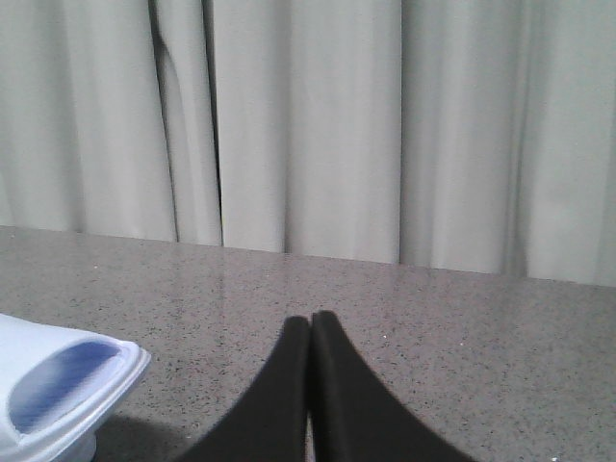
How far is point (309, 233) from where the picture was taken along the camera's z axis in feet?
2.312

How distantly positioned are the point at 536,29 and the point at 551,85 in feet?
0.227

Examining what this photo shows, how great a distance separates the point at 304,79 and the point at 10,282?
0.451 m

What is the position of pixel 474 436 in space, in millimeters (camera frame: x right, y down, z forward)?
(116, 154, 340)

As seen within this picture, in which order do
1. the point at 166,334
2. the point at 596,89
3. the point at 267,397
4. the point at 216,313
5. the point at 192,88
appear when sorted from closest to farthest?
the point at 267,397 < the point at 166,334 < the point at 216,313 < the point at 596,89 < the point at 192,88

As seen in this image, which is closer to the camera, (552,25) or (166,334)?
(166,334)

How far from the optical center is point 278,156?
2.176 feet

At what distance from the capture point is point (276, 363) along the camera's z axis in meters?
0.089

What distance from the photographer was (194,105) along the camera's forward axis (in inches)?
25.88

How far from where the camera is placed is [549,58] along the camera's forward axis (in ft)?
1.875

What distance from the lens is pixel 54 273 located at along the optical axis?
1.963 feet

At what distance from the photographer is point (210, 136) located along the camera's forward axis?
26.54 inches

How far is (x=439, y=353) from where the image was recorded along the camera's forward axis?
44.3 centimetres

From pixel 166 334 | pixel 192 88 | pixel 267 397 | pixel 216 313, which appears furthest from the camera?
pixel 192 88

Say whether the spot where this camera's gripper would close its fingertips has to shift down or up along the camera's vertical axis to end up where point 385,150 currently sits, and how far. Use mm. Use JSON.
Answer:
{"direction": "up", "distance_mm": 125}

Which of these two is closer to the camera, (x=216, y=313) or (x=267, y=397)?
(x=267, y=397)

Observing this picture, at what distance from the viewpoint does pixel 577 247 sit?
1.990 feet

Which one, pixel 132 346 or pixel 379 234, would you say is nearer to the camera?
pixel 132 346

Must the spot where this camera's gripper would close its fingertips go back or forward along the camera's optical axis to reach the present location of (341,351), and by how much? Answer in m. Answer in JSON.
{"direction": "back", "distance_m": 0.025}

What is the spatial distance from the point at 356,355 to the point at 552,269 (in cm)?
61.4

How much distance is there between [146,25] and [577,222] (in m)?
0.631

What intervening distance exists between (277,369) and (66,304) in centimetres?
50.9

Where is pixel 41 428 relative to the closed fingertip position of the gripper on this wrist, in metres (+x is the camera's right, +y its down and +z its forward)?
(-0.122, 0.062, 0.096)

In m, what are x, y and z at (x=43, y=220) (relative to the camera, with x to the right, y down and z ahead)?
(-0.432, 0.000, 0.766)

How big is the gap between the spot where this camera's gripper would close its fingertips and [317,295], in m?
0.440

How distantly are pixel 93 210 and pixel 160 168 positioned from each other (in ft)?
0.497

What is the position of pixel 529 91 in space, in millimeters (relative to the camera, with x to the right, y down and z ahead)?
(273, -162, 595)
